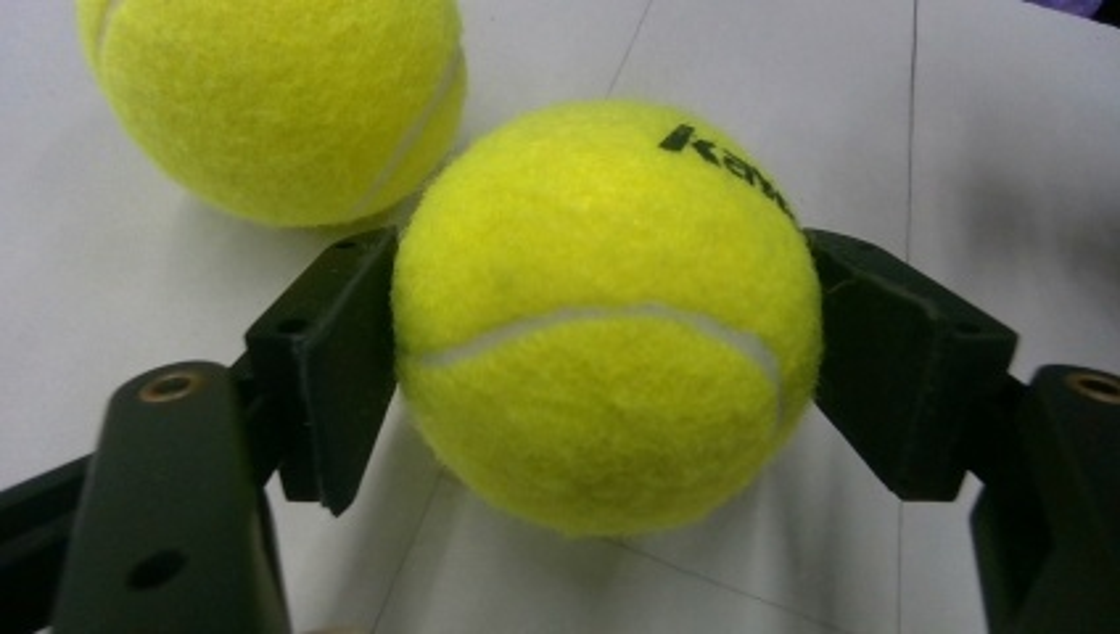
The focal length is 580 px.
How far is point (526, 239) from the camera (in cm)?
6.1
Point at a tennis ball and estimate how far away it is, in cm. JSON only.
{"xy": [608, 289], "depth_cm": 5.9}
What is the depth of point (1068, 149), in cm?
18.6
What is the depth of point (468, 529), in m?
0.11
